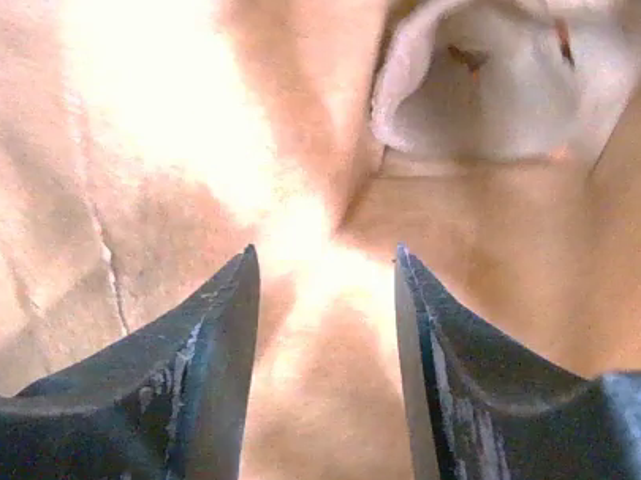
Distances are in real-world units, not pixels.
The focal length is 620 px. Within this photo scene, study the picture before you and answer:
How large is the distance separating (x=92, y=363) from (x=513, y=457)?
6.0 centimetres

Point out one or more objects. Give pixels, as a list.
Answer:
- paper bag (30, 200)
- takeout coffee (513, 41)

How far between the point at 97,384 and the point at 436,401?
0.046m

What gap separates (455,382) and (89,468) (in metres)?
0.042

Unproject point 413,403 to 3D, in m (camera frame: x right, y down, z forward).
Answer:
(0.018, 0.030, 0.119)

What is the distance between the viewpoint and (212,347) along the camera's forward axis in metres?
0.106

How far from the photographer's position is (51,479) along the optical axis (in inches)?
2.16

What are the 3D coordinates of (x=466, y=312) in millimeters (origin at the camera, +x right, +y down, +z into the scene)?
(25, 12, 105)

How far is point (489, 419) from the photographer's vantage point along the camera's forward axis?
5.6 cm

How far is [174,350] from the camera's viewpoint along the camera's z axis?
0.092 meters

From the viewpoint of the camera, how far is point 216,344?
107mm

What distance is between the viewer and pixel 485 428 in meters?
0.058

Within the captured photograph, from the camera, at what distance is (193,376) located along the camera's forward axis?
95 millimetres

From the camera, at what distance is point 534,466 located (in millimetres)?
51
